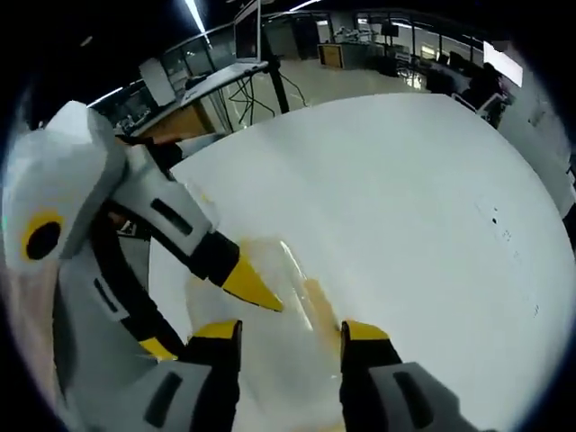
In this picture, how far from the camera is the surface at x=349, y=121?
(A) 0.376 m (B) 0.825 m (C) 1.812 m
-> A
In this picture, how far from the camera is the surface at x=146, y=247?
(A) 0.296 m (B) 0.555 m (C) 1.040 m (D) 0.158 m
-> A
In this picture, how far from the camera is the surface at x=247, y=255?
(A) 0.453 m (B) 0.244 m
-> B
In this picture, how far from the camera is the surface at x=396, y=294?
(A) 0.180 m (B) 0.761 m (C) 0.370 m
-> A
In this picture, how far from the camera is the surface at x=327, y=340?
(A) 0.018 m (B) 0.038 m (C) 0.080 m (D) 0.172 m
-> D
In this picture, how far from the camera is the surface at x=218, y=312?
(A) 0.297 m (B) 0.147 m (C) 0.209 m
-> C
